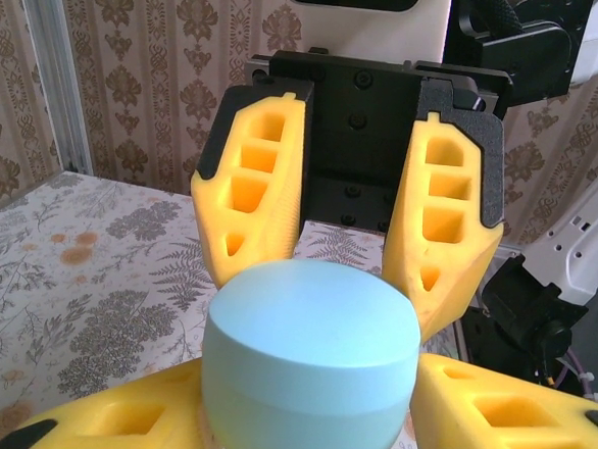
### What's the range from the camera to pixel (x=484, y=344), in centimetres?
46.5

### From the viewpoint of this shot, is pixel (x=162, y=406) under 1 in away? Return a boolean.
false

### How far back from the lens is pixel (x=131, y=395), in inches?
2.8

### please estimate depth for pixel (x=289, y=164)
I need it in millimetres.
111

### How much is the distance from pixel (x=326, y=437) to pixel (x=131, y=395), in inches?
1.4

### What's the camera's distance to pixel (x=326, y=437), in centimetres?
5.7

